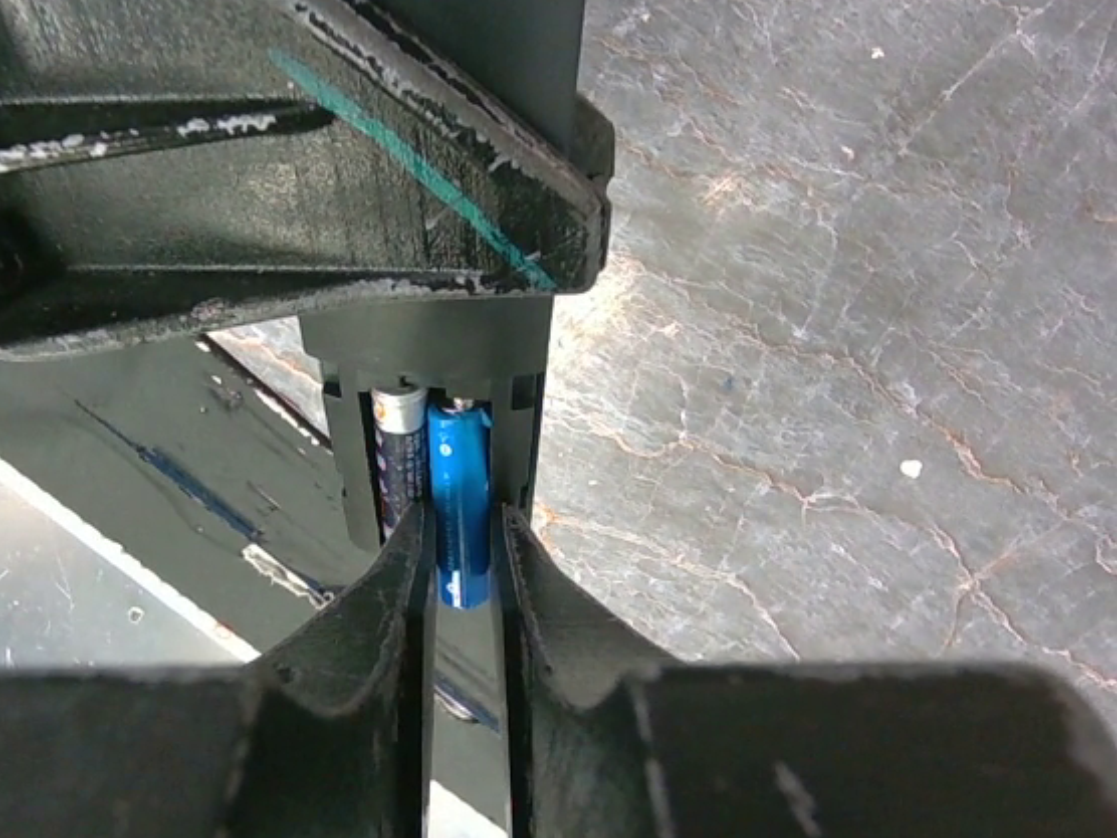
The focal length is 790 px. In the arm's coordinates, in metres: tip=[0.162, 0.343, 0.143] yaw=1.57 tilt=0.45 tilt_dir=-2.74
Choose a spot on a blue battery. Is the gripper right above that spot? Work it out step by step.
Blue battery: at (459, 425)
Spot straight below the gripper: (462, 517)
Error right in the picture ≈ 0.002 m
Error up in the picture ≈ 0.025 m
Picture right, in the arm's axes = (cos(yaw), sin(yaw)) = (cos(1.57), sin(1.57)) = (0.001, 1.000)
Picture up, in the arm's axes = (-sin(yaw), cos(yaw)) = (-1.000, 0.001)
Move = error right × picture right + error up × picture up = 0.002 × (0.001, 1.000) + 0.025 × (-1.000, 0.001) = (-0.025, 0.002) m
Target = tip + move = (0.162, 0.343) + (-0.025, 0.002) = (0.137, 0.345) m
Distance to move = √((-0.025)² + 0.002²) = 0.025 m
Lined up (within 0.02 m)? 0.025 ≥ 0.02, so no
